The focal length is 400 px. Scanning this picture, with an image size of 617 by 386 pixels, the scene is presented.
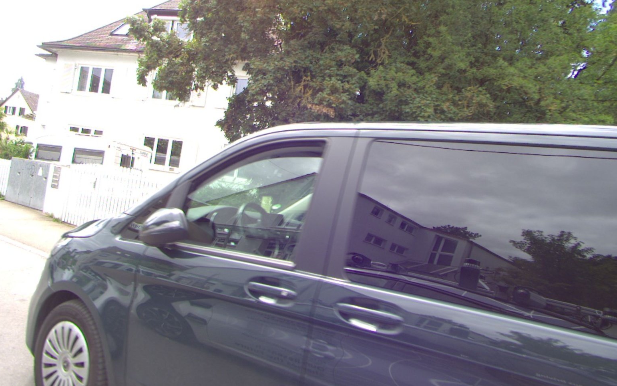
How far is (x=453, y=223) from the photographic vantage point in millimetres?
1397

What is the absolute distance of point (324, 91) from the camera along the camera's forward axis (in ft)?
19.7

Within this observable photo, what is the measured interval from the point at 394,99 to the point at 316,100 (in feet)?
3.93

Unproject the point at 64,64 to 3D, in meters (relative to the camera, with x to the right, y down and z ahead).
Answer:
(-12.08, -6.12, 19.12)

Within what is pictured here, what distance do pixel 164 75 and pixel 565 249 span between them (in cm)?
718

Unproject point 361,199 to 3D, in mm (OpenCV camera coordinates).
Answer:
(223, 27, 1679)

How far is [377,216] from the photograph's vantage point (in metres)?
1.57

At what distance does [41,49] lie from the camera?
19.1 metres

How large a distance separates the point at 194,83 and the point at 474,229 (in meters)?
7.36

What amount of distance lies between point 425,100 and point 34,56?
22719 millimetres

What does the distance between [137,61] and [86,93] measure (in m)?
14.3

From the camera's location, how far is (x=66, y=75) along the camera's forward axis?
750 inches

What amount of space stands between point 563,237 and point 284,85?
5.18 metres

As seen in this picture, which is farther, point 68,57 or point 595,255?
point 68,57

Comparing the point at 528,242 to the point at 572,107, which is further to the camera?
the point at 572,107

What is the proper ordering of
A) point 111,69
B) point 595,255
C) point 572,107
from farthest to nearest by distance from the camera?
point 111,69, point 572,107, point 595,255

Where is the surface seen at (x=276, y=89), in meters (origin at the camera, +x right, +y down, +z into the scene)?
(-0.50, -1.54, 6.03)

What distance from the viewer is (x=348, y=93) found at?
19.2ft

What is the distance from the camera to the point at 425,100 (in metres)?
5.80

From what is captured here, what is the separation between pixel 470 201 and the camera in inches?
53.1

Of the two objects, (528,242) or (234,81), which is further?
(234,81)

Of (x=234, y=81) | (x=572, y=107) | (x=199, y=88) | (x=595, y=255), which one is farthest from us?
(x=199, y=88)

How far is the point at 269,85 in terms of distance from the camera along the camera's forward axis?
596cm
